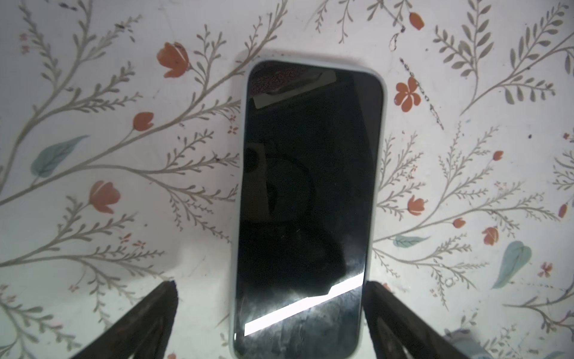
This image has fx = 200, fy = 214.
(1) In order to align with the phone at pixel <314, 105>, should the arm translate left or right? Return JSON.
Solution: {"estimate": "right"}
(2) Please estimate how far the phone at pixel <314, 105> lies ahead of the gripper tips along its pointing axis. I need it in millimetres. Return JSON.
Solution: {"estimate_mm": 42}
